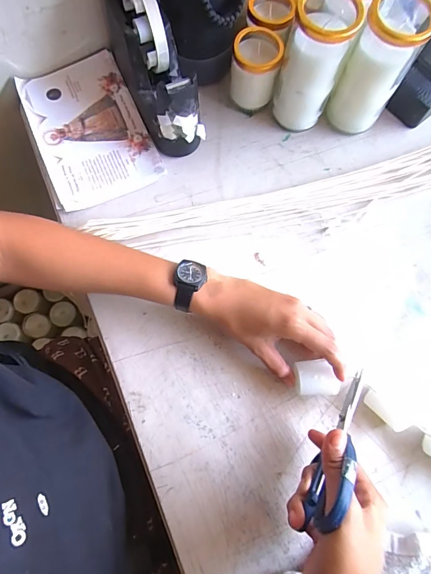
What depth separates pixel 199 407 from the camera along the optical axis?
0.388m

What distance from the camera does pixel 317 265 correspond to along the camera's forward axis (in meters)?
0.448

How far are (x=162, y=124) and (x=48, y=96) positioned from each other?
0.646 ft

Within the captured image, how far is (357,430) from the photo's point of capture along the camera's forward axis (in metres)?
0.389

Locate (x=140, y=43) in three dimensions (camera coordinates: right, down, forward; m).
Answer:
(-0.090, -0.289, 0.430)

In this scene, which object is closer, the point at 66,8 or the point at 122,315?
the point at 122,315

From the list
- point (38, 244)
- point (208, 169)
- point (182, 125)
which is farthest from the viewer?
point (208, 169)

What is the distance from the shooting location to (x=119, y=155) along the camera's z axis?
1.551 feet

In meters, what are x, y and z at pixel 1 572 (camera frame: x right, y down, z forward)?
(-0.123, 0.164, 0.201)

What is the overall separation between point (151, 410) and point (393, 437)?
0.872 feet

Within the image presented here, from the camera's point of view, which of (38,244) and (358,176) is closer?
(38,244)

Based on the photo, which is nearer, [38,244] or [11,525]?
[11,525]

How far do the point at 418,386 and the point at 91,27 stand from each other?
0.610 meters

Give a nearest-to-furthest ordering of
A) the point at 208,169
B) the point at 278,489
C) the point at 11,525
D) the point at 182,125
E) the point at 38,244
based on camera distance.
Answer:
1. the point at 11,525
2. the point at 38,244
3. the point at 278,489
4. the point at 182,125
5. the point at 208,169

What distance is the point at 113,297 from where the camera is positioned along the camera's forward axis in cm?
41.3

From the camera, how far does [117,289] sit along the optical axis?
0.357 m

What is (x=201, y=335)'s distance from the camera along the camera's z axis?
41.2cm

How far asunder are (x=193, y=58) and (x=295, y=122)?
161 mm

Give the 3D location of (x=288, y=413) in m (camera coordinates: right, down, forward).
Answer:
(0.079, 0.139, 0.392)

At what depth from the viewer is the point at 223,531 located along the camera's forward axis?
1.158ft

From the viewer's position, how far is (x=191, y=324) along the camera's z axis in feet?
1.362

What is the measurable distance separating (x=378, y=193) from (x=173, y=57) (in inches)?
12.10

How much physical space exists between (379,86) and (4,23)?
459 millimetres
